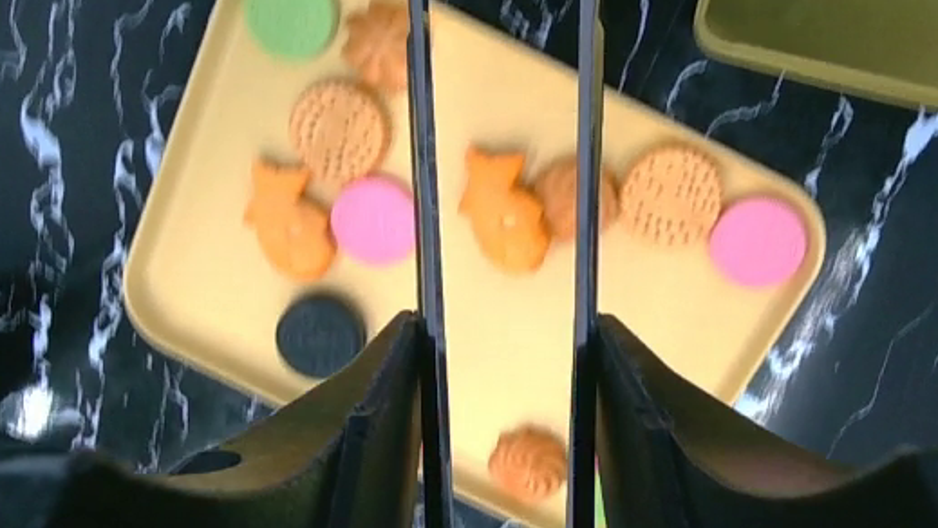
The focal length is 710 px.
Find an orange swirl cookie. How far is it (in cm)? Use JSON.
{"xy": [530, 462], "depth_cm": 36.7}
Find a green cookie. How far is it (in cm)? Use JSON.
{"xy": [293, 11], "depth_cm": 32.7}
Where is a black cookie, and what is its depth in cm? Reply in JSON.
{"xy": [320, 335], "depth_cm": 36.1}
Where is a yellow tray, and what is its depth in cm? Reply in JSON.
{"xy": [205, 295], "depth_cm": 37.4}
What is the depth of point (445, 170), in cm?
34.5
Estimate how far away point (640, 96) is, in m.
0.33
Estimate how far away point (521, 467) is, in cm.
36.8
